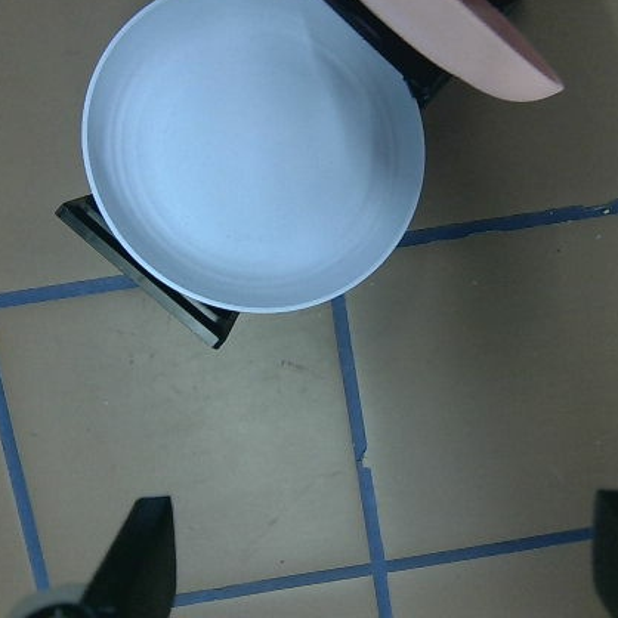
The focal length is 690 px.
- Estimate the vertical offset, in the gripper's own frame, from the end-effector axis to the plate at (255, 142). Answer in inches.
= up: 4.1
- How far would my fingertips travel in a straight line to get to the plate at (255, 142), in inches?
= 12.6
